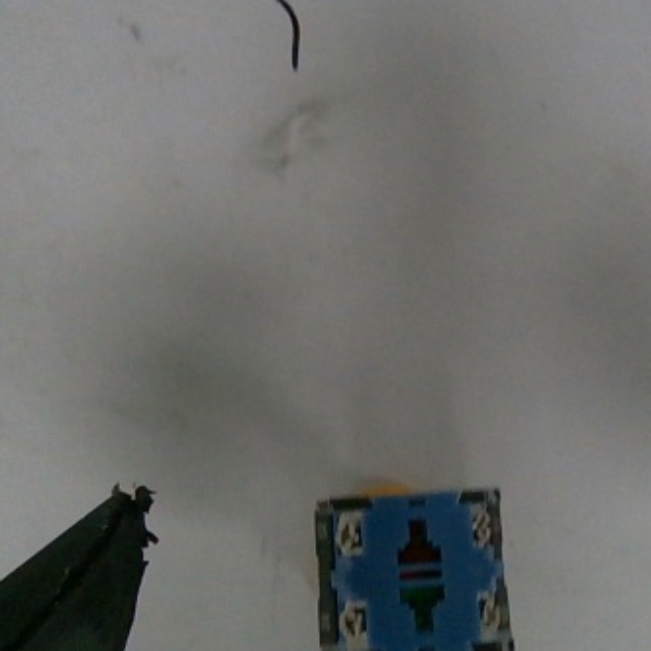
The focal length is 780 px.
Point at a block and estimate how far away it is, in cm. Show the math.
Pixel: (412, 583)
Endpoints: (320, 583), (502, 570)
Span in pixels = √((502 - 320)² + (583 - 570)²) = 182 px
Real span ≈ 3.3 cm
Distance from the camera = focal length × real span / span in pixels = 780 × 3.3 / 182 = 14.1 cm
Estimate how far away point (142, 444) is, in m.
0.216
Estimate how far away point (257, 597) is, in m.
0.208
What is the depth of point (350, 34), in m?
0.254
